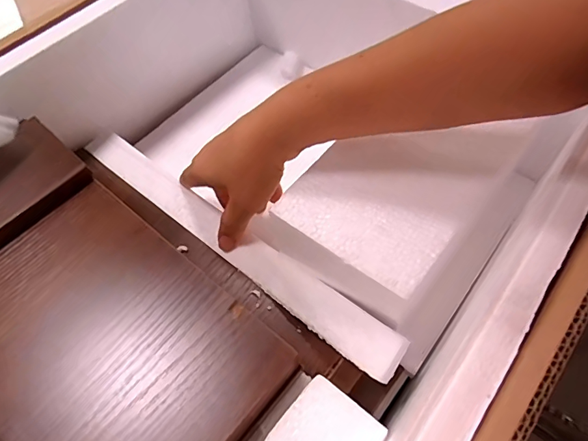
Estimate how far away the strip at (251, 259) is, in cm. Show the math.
Opposite edges: (85, 146), (397, 367)
Actual span: about 32.9 cm
Apparent span = sqrt((397 - 85)^2 + (367 - 146)^2) = 382 px
Focal length: about 430 px
Distance = focal length * actual span / apparent span = 430 * 32.9 / 382 = 37.0 cm
